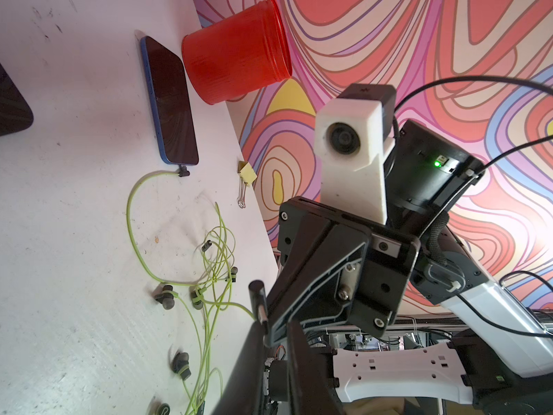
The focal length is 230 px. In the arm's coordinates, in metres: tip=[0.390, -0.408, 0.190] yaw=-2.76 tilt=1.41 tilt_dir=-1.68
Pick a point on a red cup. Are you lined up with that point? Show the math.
Red cup: at (235, 54)
Spot straight below the gripper: (9, 346)
Offset right in the picture ~ 0.042 m
Offset up in the picture ~ 0.358 m
Picture right, in the arm's axes = (cos(yaw), sin(yaw)) = (cos(-2.76), sin(-2.76)) = (-0.928, -0.372)
Picture up, in the arm's axes = (-sin(yaw), cos(yaw)) = (0.372, -0.928)
Move = offset right * picture right + offset up * picture up = 0.042 * (-0.928, -0.372) + 0.358 * (0.372, -0.928) = (0.094, -0.348) m
Goal = tip + move = (0.390, -0.408) + (0.094, -0.348) = (0.484, -0.756) m
Length of the move = sqrt(0.094**2 + (-0.348)**2) = 0.360 m
Lined up (within 0.02 m)? 0.360 >= 0.02, so no
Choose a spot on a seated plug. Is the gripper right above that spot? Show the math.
Seated plug: at (183, 171)
Spot straight below the gripper: (9, 346)
Offset right in the picture ~ 0.085 m
Offset up in the picture ~ 0.200 m
Picture right, in the arm's axes = (cos(yaw), sin(yaw)) = (cos(-2.76), sin(-2.76)) = (-0.928, -0.372)
Picture up, in the arm's axes = (-sin(yaw), cos(yaw)) = (0.372, -0.928)
Move = offset right * picture right + offset up * picture up = 0.085 * (-0.928, -0.372) + 0.200 * (0.372, -0.928) = (-0.004, -0.217) m
Goal = tip + move = (0.390, -0.408) + (-0.004, -0.217) = (0.386, -0.625) m
Length of the move = sqrt((-0.004)**2 + (-0.217)**2) = 0.217 m
Lined up (within 0.02 m)? 0.217 >= 0.02, so no
